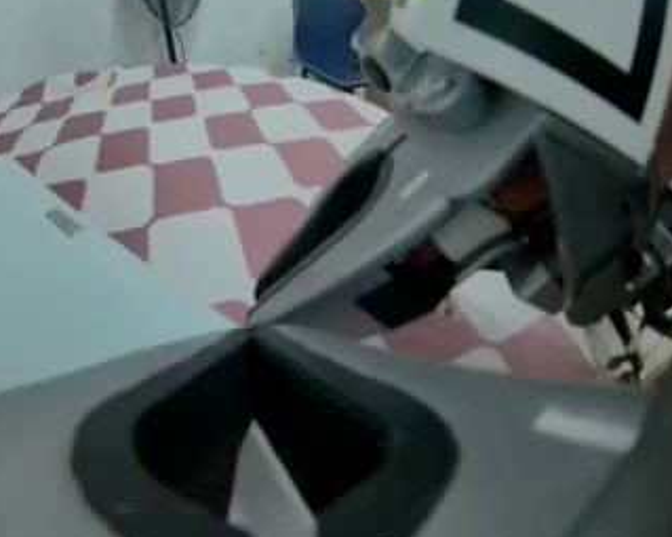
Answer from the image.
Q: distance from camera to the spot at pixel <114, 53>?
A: 1.002 meters
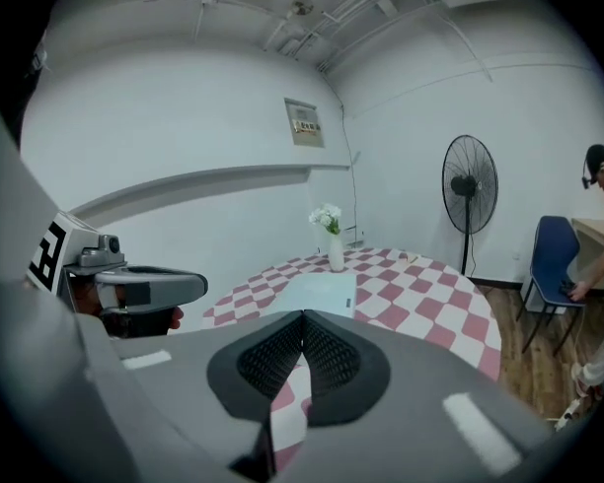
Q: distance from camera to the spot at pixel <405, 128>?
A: 1.109 meters
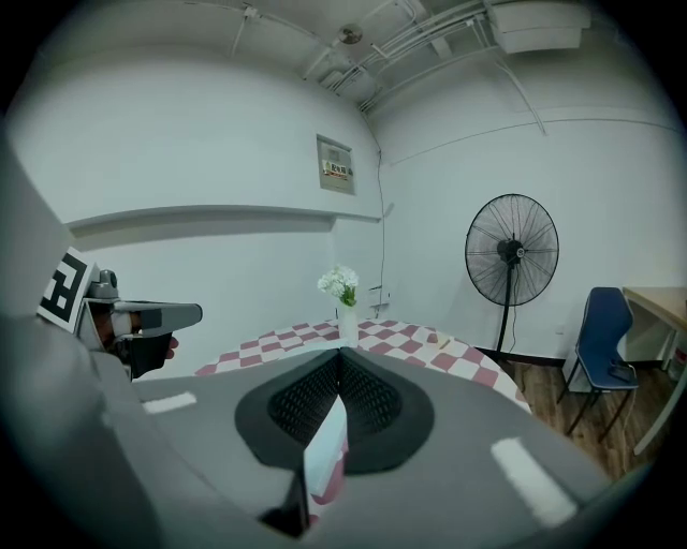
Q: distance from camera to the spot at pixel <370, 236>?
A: 1.692 meters
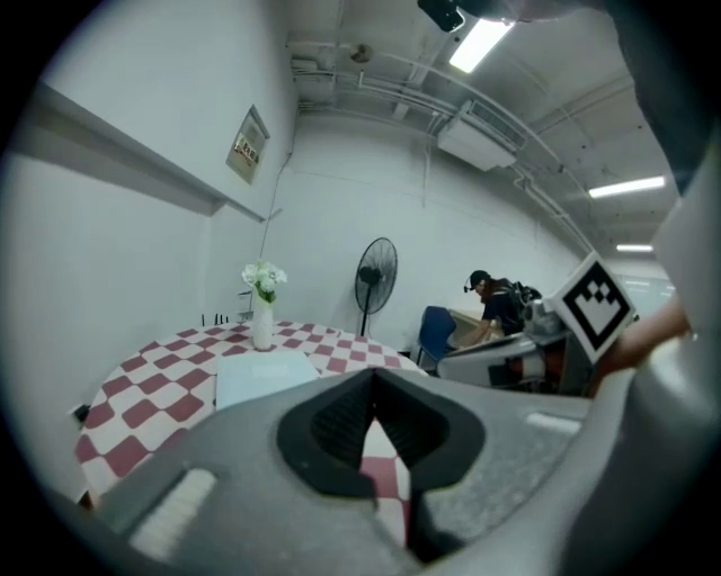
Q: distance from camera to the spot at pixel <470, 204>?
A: 2.023 meters
